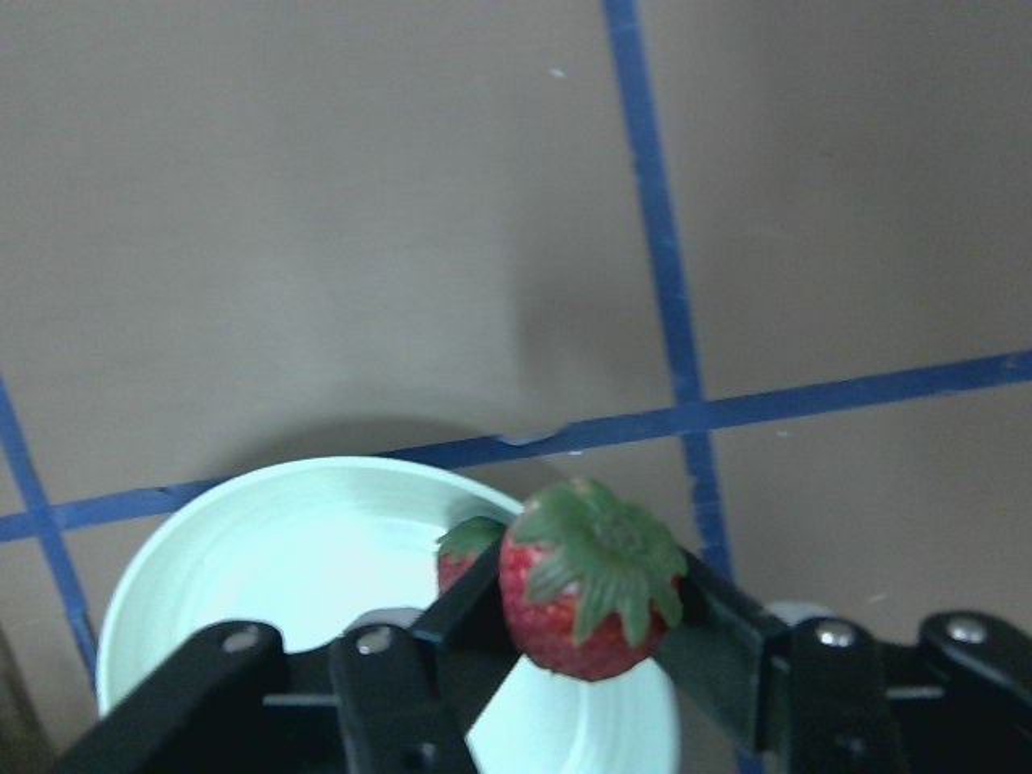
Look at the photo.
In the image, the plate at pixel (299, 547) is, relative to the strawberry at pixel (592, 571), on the left.
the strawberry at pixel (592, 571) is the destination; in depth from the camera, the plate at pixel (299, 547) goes closer
